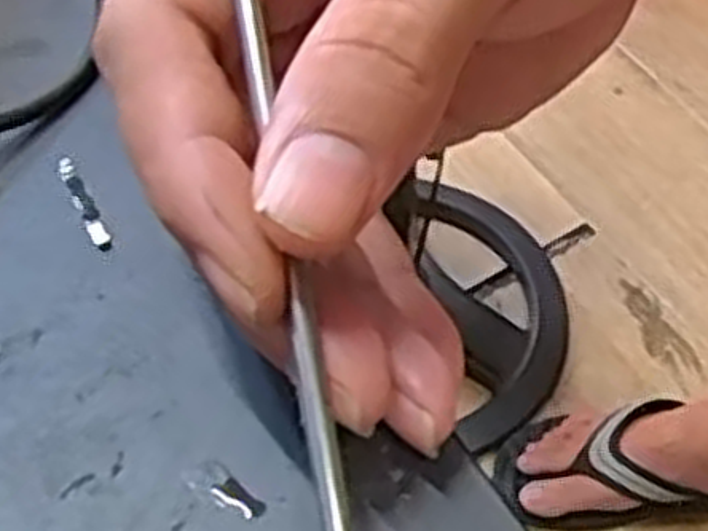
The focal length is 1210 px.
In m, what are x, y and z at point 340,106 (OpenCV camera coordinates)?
(-0.002, -0.024, 0.180)

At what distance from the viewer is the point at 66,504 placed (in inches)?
7.98

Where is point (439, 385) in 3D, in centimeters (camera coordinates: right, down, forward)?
(1.4, 2.0, 19.8)

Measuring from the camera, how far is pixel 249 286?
17.7cm

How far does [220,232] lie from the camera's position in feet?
0.585

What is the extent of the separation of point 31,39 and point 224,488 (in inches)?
4.69

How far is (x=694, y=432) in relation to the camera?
3.185ft

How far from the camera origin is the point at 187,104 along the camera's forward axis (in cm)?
18.5

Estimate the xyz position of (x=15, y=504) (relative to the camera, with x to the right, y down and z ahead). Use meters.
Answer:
(-0.057, 0.040, 0.203)

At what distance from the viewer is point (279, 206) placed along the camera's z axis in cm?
17.3

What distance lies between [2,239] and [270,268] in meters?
0.078

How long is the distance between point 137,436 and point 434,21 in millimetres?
87

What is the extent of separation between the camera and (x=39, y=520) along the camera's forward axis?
0.660ft

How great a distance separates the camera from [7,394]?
8.48 inches

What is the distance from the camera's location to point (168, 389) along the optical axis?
216 millimetres

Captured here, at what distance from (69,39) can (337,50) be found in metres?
0.104
